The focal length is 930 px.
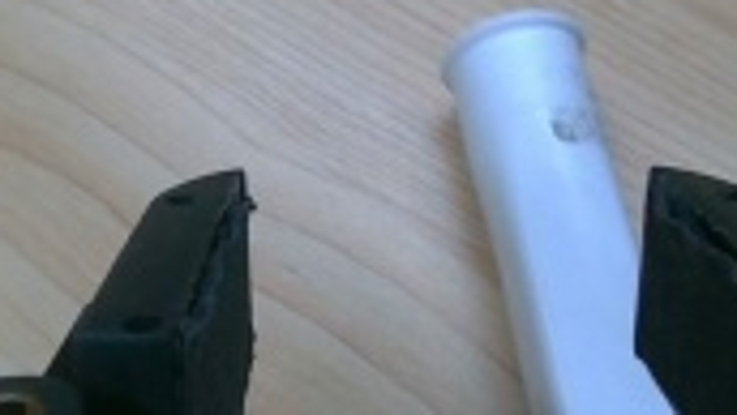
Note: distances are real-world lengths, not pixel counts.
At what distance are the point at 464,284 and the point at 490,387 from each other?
0.019 metres

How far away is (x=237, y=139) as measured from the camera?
0.585 ft

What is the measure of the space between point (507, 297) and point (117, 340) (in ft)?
0.302

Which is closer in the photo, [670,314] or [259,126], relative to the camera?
[670,314]

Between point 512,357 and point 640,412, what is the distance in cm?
2.9

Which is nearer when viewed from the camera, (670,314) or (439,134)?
(670,314)

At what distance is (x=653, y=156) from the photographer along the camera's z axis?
17.6 cm

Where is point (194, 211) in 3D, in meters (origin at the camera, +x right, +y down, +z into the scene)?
(-0.017, 0.000, 0.091)

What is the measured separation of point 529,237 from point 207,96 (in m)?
0.073

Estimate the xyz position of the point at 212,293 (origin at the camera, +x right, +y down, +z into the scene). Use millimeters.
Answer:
(-13, 7, 80)

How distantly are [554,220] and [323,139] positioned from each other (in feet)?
0.171

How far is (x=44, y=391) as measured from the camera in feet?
0.227

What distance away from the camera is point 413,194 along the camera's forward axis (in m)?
0.173

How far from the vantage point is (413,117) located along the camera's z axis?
0.592ft

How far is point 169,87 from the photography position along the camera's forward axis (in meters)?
0.184

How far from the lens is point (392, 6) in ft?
0.632

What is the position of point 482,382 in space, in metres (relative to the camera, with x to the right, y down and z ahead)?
(0.019, 0.029, 0.158)

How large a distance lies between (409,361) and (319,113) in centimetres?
5.2

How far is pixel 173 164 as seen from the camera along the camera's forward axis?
6.94 inches

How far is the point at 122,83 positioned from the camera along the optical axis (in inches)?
7.27
